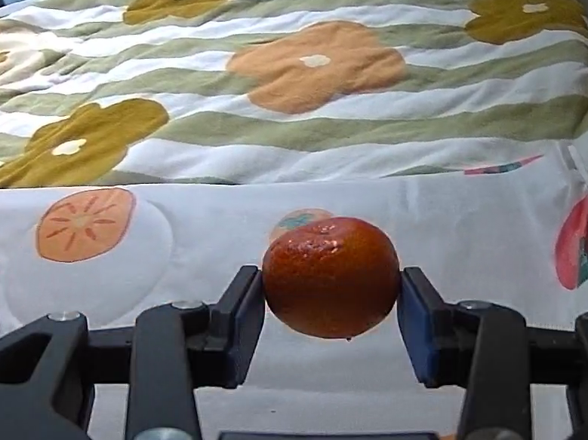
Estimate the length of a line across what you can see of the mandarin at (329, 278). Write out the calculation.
Physical size ≈ 3.0 cm
Edges: (319, 337), (341, 217)
Size in pixels = √((341 - 319)² + (337 - 217)²) = 122 px
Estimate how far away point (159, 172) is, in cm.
71.1
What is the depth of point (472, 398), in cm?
6.7
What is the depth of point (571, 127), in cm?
70.1
